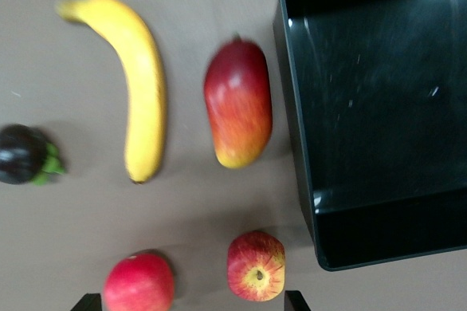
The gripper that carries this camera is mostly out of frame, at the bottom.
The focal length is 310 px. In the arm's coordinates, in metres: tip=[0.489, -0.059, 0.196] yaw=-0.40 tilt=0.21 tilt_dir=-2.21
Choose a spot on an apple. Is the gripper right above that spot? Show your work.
Apple: pixel (255, 253)
Going straight down, the gripper lands at: (213, 185)
Error right in the image ≈ 0.045 m
Error up in the image ≈ -0.055 m
Image right, in the arm's axes = (cos(yaw), sin(yaw)) = (cos(-0.40), sin(-0.40)) = (0.921, -0.389)
Image up, in the arm's axes = (-sin(yaw), cos(yaw)) = (0.389, 0.921)
Move = error right × image right + error up × image up = 0.045 × (0.921, -0.389) + (-0.055) × (0.389, 0.921) = (0.020, -0.068) m
Target = tip + move = (0.489, -0.059) + (0.020, -0.068) = (0.509, -0.127) m
Distance to move = √(0.020² + (-0.068)²) = 0.071 m
Lined up (within 0.02 m)? 0.071 ≥ 0.02, so no
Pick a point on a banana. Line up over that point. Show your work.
Banana: pixel (108, 15)
Going straight down, the gripper lands at: (213, 185)
Error right in the image ≈ -0.092 m
Error up in the image ≈ 0.174 m
Image right, in the arm's axes = (cos(yaw), sin(yaw)) = (cos(-0.40), sin(-0.40)) = (0.921, -0.389)
Image up, in the arm's axes = (-sin(yaw), cos(yaw)) = (0.389, 0.921)
Move = error right × image right + error up × image up = -0.092 × (0.921, -0.389) + 0.174 × (0.389, 0.921) = (-0.017, 0.196) m
Target = tip + move = (0.489, -0.059) + (-0.017, 0.196) = (0.472, 0.137) m
Distance to move = √((-0.017)² + 0.196²) = 0.197 m
Lined up already (within 0.02 m)? 0.197 ≥ 0.02, so no
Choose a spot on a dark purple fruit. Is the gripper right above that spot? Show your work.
Dark purple fruit: pixel (14, 156)
Going straight down, the gripper lands at: (213, 185)
Error right in the image ≈ -0.192 m
Error up in the image ≈ 0.047 m
Image right, in the arm's axes = (cos(yaw), sin(yaw)) = (cos(-0.40), sin(-0.40)) = (0.921, -0.389)
Image up, in the arm's axes = (-sin(yaw), cos(yaw)) = (0.389, 0.921)
Move = error right × image right + error up × image up = -0.192 × (0.921, -0.389) + 0.047 × (0.389, 0.921) = (-0.159, 0.118) m
Target = tip + move = (0.489, -0.059) + (-0.159, 0.118) = (0.330, 0.059) m
Distance to move = √((-0.159)² + 0.118²) = 0.198 m
Lined up (within 0.02 m)? 0.198 ≥ 0.02, so no
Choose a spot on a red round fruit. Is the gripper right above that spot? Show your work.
Red round fruit: pixel (140, 282)
Going straight down, the gripper lands at: (213, 185)
Error right in the image ≈ -0.076 m
Error up in the image ≈ -0.090 m
Image right, in the arm's axes = (cos(yaw), sin(yaw)) = (cos(-0.40), sin(-0.40)) = (0.921, -0.389)
Image up, in the arm's axes = (-sin(yaw), cos(yaw)) = (0.389, 0.921)
Move = error right × image right + error up × image up = -0.076 × (0.921, -0.389) + (-0.090) × (0.389, 0.921) = (-0.105, -0.053) m
Target = tip + move = (0.489, -0.059) + (-0.105, -0.053) = (0.384, -0.112) m
Distance to move = √((-0.105)² + (-0.053)²) = 0.118 m
Lined up (within 0.02 m)? 0.118 ≥ 0.02, so no
